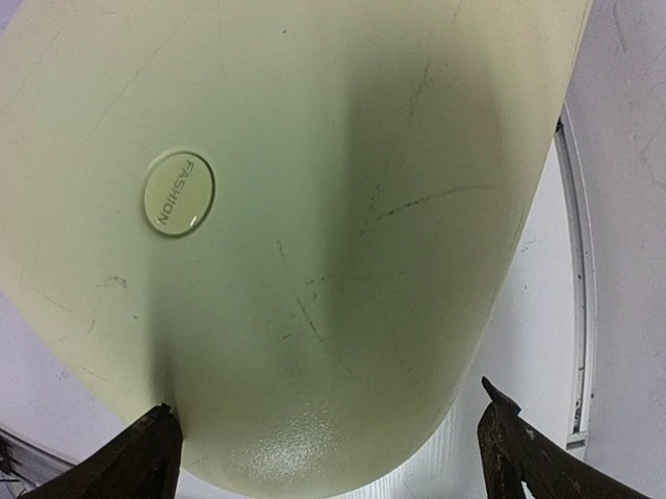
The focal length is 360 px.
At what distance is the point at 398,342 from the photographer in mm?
93

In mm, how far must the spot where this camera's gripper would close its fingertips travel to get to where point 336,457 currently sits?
13

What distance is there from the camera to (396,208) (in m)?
0.090

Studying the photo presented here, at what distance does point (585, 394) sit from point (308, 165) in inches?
14.12

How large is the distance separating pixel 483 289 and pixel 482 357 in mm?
234

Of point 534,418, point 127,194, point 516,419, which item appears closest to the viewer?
point 516,419

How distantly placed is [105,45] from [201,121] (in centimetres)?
7.3

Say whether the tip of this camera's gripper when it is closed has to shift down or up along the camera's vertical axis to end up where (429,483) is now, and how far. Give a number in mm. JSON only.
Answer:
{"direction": "down", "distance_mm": 175}

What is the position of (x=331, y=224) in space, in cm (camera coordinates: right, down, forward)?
(0.1, -0.7, 9.1)

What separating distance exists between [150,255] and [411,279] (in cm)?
7.5

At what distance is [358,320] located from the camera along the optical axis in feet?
0.299

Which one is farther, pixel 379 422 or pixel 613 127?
pixel 613 127

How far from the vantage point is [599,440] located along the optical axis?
0.815ft

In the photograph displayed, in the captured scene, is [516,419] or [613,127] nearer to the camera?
[516,419]

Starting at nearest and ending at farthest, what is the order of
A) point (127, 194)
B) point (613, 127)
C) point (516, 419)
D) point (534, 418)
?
point (516, 419) < point (127, 194) < point (613, 127) < point (534, 418)

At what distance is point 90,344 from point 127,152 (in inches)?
2.63

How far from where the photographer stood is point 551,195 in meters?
0.290

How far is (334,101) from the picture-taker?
0.092 m

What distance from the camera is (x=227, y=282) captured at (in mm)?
94

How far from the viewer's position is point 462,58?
0.293ft

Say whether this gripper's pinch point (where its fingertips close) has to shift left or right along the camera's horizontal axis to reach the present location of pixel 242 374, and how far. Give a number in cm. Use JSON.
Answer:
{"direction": "left", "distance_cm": 2.4}

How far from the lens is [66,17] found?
0.410 ft

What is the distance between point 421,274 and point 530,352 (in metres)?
0.264

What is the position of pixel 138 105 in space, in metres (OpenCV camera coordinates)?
(-0.064, -0.050, 0.104)

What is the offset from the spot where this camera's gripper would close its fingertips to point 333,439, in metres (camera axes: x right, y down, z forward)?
(0.002, 0.004, 0.002)

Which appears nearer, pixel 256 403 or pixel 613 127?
pixel 256 403

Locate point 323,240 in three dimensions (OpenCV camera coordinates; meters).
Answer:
(-0.001, -0.003, 0.091)
